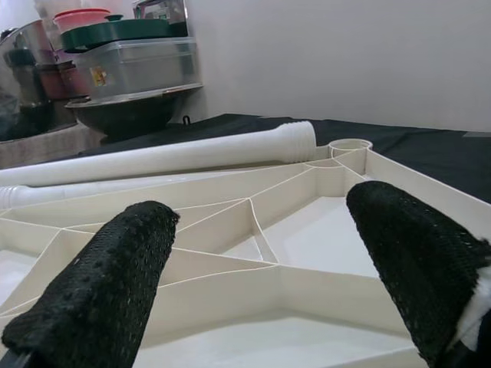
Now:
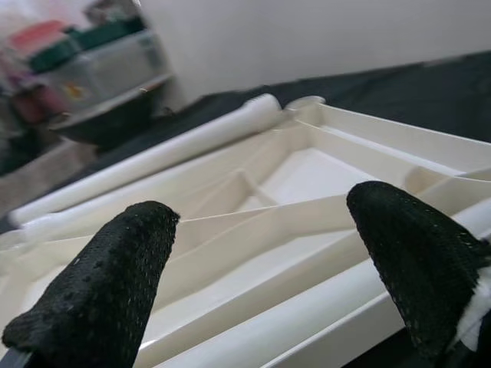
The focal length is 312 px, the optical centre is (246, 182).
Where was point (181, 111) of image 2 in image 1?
[200, 123]
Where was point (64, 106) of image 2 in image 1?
[87, 90]
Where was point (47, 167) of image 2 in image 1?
[52, 144]
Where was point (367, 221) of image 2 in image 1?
on the gripper
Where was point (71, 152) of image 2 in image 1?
[79, 134]
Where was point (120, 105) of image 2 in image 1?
[141, 101]
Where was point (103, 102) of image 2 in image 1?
[125, 94]
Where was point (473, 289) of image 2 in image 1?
on the gripper
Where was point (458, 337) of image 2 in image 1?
on the gripper
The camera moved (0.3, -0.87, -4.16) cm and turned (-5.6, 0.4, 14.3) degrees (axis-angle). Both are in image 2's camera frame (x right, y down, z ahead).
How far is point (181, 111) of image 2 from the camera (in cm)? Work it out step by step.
In image 1: (200, 123)
Lens distortion: small
With the camera's turn undone = (200, 123) rotated by (5.6, -0.4, -14.3) degrees = (179, 105)
Parallax in y = 105 - 111 = -6 px, too small to triangulate
Estimated depth ≈ 87.9 cm
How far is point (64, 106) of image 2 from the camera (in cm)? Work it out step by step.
In image 1: (87, 90)
Lens distortion: small
With the camera's turn undone = (87, 90) rotated by (5.6, -0.4, -14.3) degrees = (58, 100)
Parallax in x = 58 - 64 = -6 px, too small to triangulate
Estimated depth ≈ 93.6 cm
